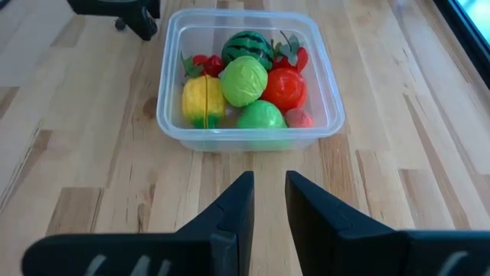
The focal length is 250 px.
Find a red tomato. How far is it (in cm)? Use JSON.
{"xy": [285, 93], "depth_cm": 27.3}
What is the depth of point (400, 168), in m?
0.293
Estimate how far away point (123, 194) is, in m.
0.246
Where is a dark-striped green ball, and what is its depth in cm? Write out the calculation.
Pixel: (247, 43)
Edges: (224, 46), (273, 52)
Size in the image = sqrt((273 - 224)^2 + (52 - 46)^2) = 49 px
True size ≈ 5.7 cm
Distance = focal length * true size / size in the image = 250 * 5.7 / 49 = 29.1 cm
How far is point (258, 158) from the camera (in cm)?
28.0
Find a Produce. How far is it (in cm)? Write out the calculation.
Pixel: (243, 77)
Edges: (223, 94), (264, 67)
Size in the image = sqrt((264 - 223)^2 + (94 - 67)^2) = 49 px
True size ≈ 4.9 cm
Distance = focal length * true size / size in the image = 250 * 4.9 / 49 = 25.0 cm
